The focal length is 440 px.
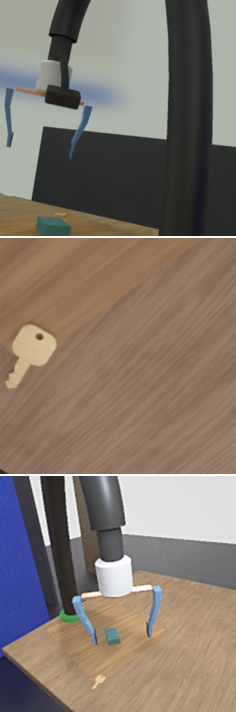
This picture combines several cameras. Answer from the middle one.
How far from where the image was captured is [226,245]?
0.666 feet

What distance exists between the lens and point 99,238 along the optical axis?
20.2 centimetres

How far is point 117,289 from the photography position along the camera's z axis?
0.213 metres

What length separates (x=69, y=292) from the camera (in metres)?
0.214

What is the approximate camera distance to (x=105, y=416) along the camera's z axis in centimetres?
24.9

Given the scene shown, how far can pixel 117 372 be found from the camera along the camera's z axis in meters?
0.236
